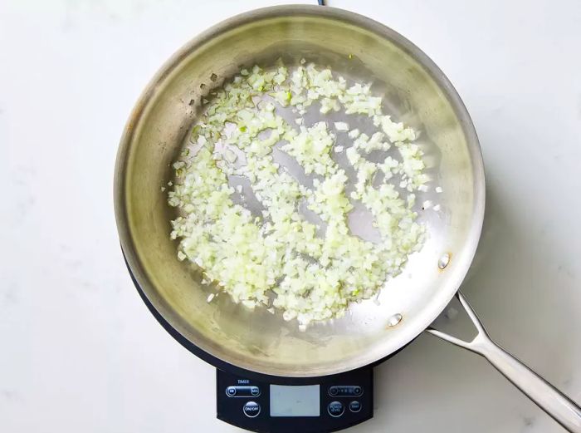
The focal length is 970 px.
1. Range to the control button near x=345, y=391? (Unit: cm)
83.9
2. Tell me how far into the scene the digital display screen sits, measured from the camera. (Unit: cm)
83.7
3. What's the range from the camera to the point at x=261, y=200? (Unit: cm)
86.7
